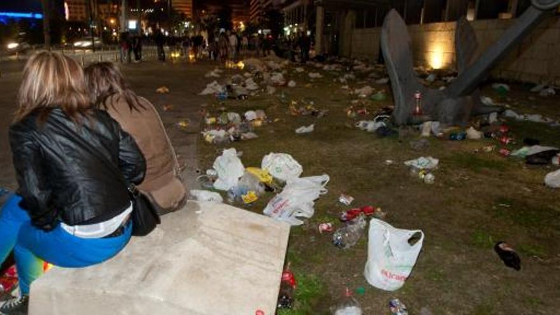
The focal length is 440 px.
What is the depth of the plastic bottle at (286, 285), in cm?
291.2
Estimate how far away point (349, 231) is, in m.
3.664
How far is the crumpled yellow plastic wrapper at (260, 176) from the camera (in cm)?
476.2
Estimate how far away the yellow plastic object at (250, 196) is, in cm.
437.5
